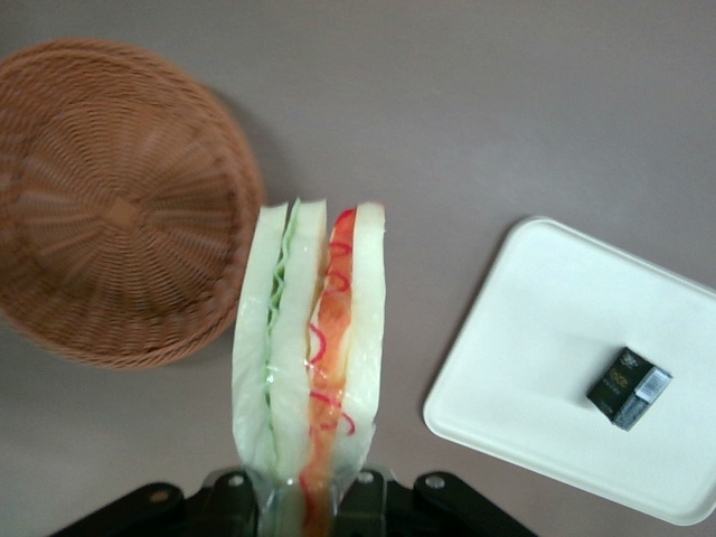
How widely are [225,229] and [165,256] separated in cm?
7.0

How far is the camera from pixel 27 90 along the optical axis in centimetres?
37.6

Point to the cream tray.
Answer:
[537, 358]

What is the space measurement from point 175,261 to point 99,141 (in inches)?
5.20

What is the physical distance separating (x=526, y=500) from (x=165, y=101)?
585 millimetres

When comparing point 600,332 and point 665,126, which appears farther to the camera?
point 600,332

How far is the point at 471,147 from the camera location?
431 millimetres

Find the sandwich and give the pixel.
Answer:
(308,337)

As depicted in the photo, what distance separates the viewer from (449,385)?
1.589 ft

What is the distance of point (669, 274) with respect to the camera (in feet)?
1.497

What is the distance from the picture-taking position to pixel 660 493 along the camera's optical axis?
51.7 centimetres

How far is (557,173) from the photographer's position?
0.437 m

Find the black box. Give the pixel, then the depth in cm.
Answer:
(629, 387), 44.8 cm

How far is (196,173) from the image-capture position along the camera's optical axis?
1.379 ft

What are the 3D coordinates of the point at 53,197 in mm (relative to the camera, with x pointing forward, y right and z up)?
(424, -303, 76)

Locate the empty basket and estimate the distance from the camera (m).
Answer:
(113, 201), 0.429 m

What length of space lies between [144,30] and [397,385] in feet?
1.438

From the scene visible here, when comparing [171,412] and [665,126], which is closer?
[665,126]

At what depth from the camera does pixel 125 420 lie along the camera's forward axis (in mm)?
496

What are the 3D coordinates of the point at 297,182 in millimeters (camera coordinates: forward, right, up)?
(438, -65, 92)

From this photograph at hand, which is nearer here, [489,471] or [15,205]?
[15,205]
